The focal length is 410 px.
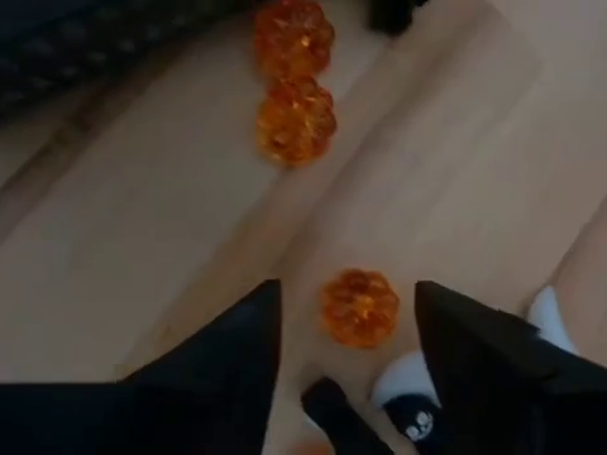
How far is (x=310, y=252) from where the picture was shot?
0.405 feet

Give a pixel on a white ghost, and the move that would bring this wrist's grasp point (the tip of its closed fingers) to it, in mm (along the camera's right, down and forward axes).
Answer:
(409, 378), offset (18, 25, 13)

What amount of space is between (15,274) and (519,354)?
0.391ft

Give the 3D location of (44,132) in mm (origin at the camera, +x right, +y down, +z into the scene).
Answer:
(-69, -26, 111)

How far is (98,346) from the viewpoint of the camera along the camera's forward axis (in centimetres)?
11.3

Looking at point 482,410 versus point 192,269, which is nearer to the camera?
point 482,410

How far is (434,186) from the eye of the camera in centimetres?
13.1

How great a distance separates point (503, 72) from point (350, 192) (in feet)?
0.224

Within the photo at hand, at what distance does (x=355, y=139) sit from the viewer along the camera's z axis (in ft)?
0.414

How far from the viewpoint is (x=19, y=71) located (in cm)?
8.2

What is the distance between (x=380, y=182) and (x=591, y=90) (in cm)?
8.8

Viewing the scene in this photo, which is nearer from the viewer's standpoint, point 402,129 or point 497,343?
point 497,343

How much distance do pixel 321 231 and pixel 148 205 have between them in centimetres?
5.0

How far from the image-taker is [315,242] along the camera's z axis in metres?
0.124

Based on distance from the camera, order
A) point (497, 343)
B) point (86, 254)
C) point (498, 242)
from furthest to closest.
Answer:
point (498, 242), point (86, 254), point (497, 343)

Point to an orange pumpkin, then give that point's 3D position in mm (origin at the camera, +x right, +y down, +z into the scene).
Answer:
(359, 307), at (16, 23, 116)

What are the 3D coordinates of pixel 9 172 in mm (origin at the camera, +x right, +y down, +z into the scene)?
(-77, -14, 110)

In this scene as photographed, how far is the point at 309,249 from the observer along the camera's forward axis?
0.123m

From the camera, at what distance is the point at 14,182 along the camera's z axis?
11.0cm
